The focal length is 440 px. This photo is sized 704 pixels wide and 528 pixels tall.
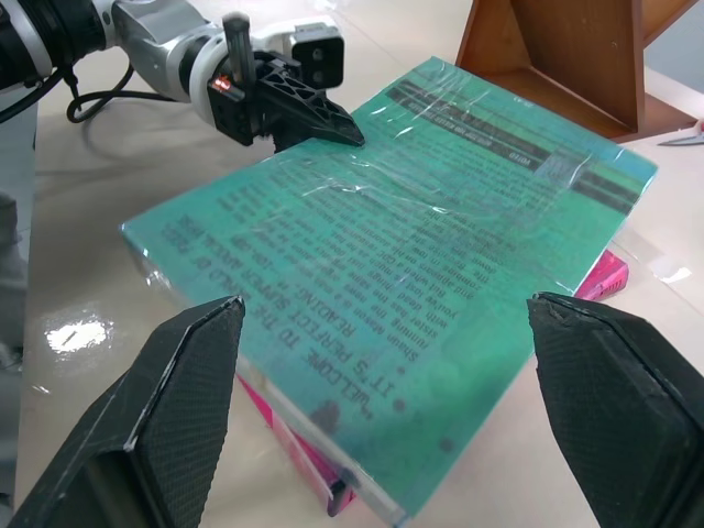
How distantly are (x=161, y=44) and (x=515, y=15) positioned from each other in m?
0.380

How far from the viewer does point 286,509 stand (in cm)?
18.0

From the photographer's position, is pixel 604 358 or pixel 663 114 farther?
pixel 663 114

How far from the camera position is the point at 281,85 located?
248 millimetres

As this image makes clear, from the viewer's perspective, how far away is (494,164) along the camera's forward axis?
0.769 feet

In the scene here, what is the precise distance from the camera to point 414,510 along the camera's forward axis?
0.124 metres

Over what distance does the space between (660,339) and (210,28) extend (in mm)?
297

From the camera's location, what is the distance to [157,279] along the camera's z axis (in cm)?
18.1

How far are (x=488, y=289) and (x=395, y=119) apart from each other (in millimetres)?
134

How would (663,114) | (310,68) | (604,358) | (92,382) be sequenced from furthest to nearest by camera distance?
(663,114)
(310,68)
(92,382)
(604,358)

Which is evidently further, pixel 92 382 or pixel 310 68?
pixel 310 68

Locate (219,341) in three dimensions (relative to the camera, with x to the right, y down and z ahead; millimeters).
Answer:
(-25, 16, 86)

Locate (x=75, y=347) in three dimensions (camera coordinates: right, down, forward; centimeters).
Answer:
(-14.3, 4.4, 22.6)

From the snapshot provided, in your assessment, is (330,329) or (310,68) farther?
(310,68)

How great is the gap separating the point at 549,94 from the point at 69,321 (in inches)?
19.52

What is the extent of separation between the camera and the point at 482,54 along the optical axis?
475 millimetres

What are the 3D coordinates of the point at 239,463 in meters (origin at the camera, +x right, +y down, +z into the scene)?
(-0.048, 0.091, 0.194)

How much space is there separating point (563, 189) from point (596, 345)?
17.7 centimetres

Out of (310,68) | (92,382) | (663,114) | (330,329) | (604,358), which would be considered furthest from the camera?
(663,114)

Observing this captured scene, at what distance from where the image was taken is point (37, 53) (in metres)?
0.257

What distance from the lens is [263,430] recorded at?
0.666 ft

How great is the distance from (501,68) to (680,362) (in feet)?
1.681

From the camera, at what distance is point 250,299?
16.1 centimetres
